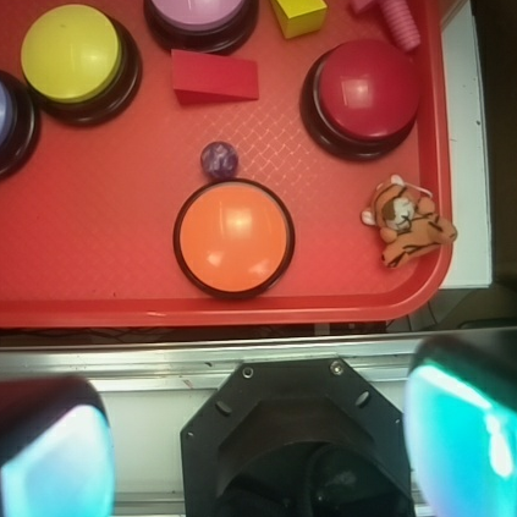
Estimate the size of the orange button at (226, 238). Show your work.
Actual size ≈ 8.0 cm
Edges: (174, 238), (293, 238)
Apparent size = 293 - 174 = 119 px
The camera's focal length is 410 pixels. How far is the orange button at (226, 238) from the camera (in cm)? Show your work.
Distance = focal length · actual size / apparent size = 410 · 8.0 / 119 = 27.6 cm
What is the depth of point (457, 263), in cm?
30.5
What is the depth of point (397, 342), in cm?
28.4
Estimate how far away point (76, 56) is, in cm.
26.5
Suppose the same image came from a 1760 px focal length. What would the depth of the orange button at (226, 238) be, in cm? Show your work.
Distance = focal length · actual size / apparent size = 1760 · 8.0 / 119 = 118.3 cm
